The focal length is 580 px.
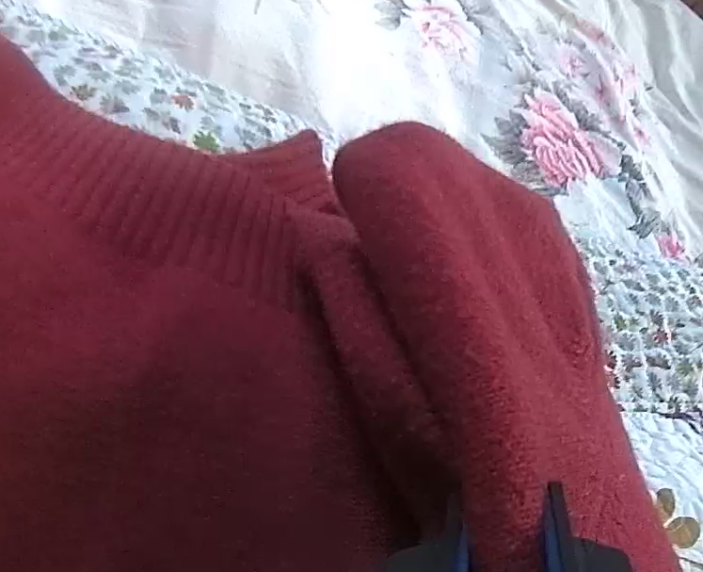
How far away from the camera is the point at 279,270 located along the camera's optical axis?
19.8cm

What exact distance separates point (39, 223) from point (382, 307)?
4.38 inches

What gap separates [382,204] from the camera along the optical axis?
0.511 feet

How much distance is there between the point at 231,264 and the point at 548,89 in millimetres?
577

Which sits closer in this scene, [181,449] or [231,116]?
[181,449]

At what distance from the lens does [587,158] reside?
62.2 cm

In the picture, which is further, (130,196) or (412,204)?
(130,196)

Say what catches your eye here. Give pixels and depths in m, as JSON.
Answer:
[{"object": "ribbed hem", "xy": [164, 199], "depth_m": 0.193}]

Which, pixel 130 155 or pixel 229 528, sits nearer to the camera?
pixel 229 528

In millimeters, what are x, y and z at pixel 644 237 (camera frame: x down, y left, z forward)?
(-60, -326, 591)

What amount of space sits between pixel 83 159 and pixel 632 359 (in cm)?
34.8

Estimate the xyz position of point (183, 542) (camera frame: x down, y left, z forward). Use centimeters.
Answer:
(5.9, 4.3, 12.6)

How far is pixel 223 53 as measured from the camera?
470mm

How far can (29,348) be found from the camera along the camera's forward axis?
13.7cm

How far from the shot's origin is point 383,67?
55.4 centimetres

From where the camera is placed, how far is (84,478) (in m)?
0.125

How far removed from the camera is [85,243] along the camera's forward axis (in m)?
0.167

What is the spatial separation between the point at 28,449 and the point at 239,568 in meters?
0.060
